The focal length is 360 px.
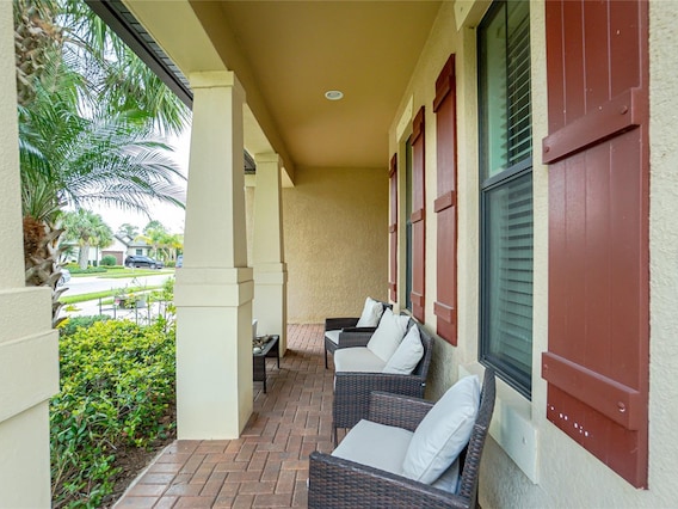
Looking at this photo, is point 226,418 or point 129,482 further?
point 226,418

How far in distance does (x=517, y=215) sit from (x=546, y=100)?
570mm

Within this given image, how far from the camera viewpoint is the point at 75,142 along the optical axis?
3.38m

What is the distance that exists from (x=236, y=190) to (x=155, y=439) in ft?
6.42

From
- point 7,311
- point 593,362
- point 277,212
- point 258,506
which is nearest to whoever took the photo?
point 7,311

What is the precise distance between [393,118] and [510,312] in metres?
3.38

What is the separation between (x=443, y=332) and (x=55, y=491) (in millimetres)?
2466

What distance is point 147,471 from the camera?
2.26 meters

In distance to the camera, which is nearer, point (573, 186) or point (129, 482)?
point (573, 186)

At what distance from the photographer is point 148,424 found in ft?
9.21

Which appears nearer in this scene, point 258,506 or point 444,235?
point 258,506

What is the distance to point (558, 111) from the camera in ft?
3.91

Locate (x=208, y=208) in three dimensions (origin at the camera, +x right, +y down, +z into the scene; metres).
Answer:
(-0.96, -0.34, 2.65)

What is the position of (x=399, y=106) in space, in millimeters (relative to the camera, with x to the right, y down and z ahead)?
(683, -1673, 4110)

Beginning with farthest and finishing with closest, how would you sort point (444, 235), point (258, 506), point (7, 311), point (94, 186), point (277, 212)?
point (277, 212) > point (94, 186) > point (444, 235) > point (258, 506) > point (7, 311)

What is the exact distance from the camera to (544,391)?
4.17 feet

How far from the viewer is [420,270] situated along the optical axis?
3.11 m

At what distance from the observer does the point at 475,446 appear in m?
1.24

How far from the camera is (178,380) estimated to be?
267cm

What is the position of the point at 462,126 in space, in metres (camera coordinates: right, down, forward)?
(0.72, -0.75, 2.11)

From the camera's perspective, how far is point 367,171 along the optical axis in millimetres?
7218

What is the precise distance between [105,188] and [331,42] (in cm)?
278

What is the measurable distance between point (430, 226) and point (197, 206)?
5.80ft
